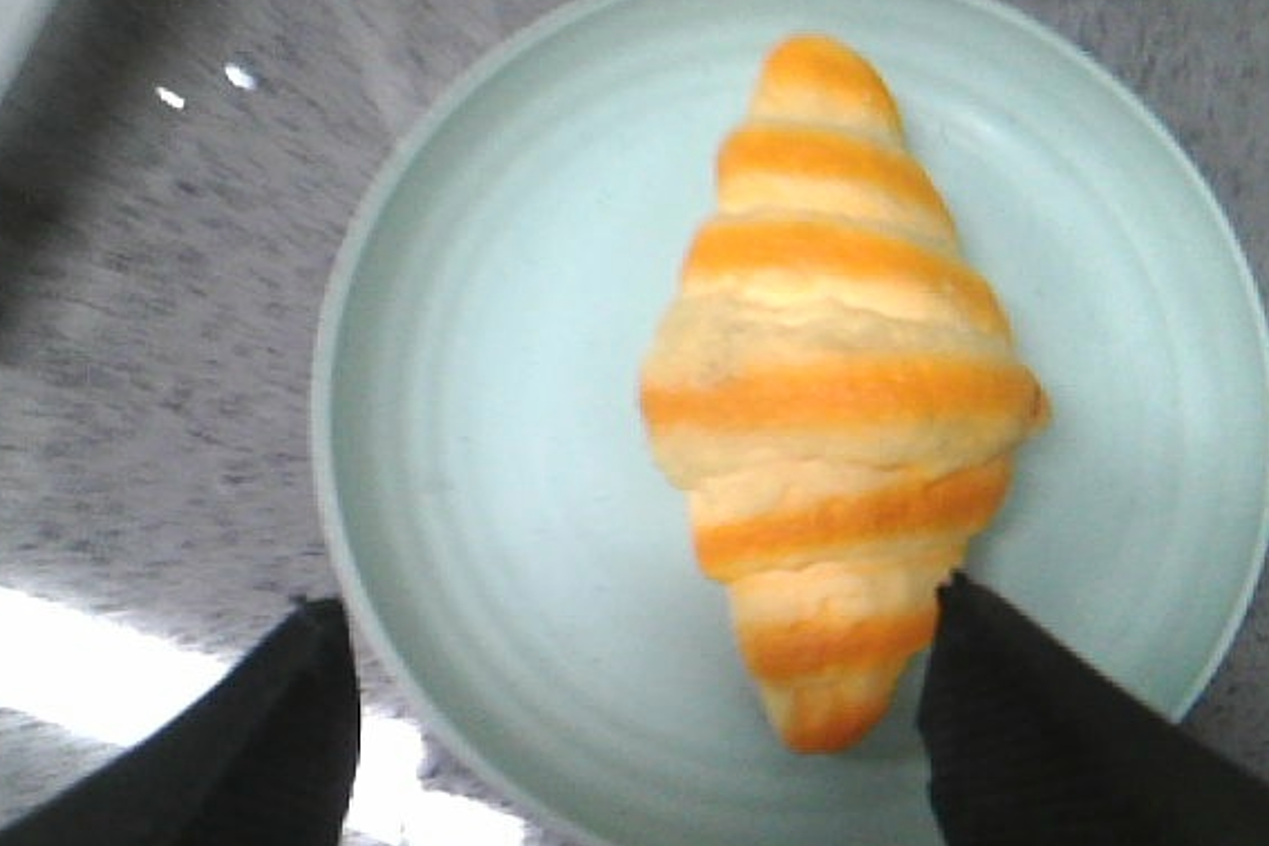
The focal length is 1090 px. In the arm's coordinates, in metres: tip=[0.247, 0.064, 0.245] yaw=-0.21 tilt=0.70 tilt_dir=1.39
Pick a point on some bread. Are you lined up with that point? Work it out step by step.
Bread: pixel (842, 399)
Spot straight below the gripper: (677, 715)
Error right in the picture ~ 0.034 m
Error up in the picture ~ 0.056 m
Picture right, in the arm's axes = (cos(yaw), sin(yaw)) = (cos(-0.21), sin(-0.21)) = (0.978, -0.208)
Picture up, in the arm's axes = (-sin(yaw), cos(yaw)) = (0.208, 0.978)
Move = error right * picture right + error up * picture up = 0.034 * (0.978, -0.208) + 0.056 * (0.208, 0.978) = (0.045, 0.048) m
Goal = tip + move = (0.247, 0.064) + (0.045, 0.048) = (0.292, 0.112) m
Length of the move = sqrt(0.045**2 + 0.048**2) = 0.066 m
Lined up (within 0.02 m)? 0.066 >= 0.02, so no
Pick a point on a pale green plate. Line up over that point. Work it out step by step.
Pale green plate: pixel (504, 522)
Spot straight below the gripper: (677, 715)
Error right in the picture ~ -0.038 m
Error up in the picture ~ 0.042 m
Picture right, in the arm's axes = (cos(yaw), sin(yaw)) = (cos(-0.21), sin(-0.21)) = (0.978, -0.208)
Picture up, in the arm's axes = (-sin(yaw), cos(yaw)) = (0.208, 0.978)
Move = error right * picture right + error up * picture up = -0.038 * (0.978, -0.208) + 0.042 * (0.208, 0.978) = (-0.028, 0.049) m
Goal = tip + move = (0.247, 0.064) + (-0.028, 0.049) = (0.219, 0.113) m
Length of the move = sqrt((-0.028)**2 + 0.049**2) = 0.056 m
Lined up already (within 0.02 m)? 0.056 >= 0.02, so no
